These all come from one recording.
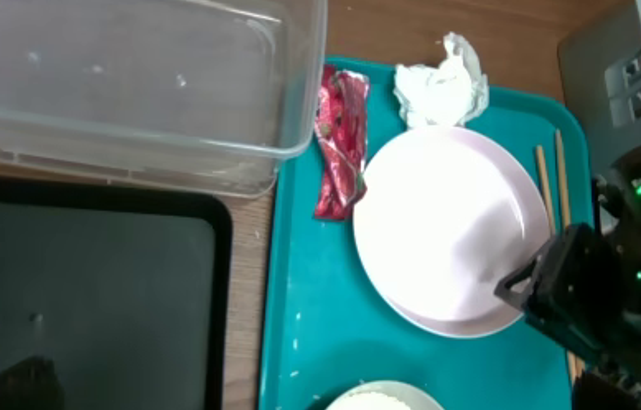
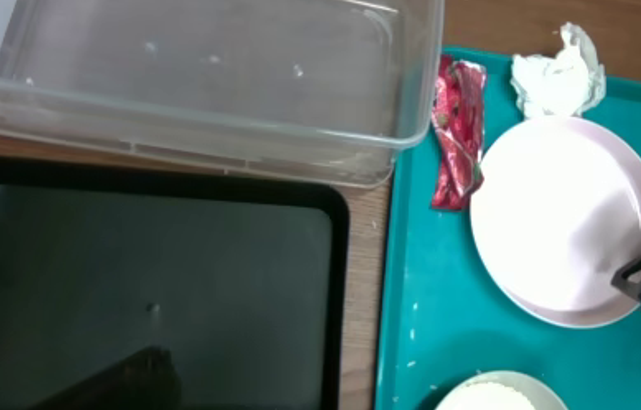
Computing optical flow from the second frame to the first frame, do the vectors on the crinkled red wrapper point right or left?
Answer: Left
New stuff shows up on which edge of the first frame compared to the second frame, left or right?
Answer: Right
